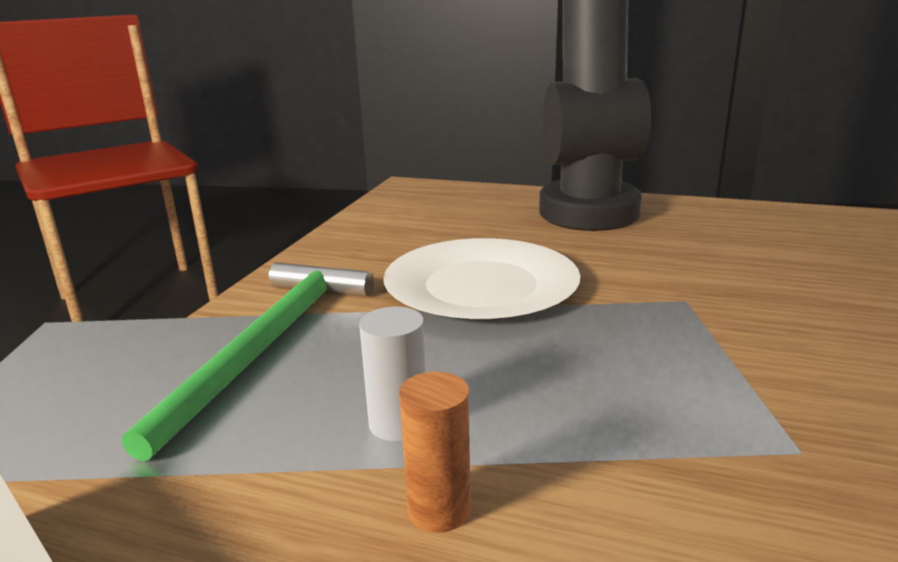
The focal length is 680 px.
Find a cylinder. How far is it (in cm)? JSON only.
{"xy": [436, 450], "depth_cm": 38.2}
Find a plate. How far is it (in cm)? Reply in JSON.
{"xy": [481, 278], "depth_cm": 73.4}
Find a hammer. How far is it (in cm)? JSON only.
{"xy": [241, 351], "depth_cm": 57.0}
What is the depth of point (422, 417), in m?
0.374
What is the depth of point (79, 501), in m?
0.442
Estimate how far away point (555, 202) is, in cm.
87.7
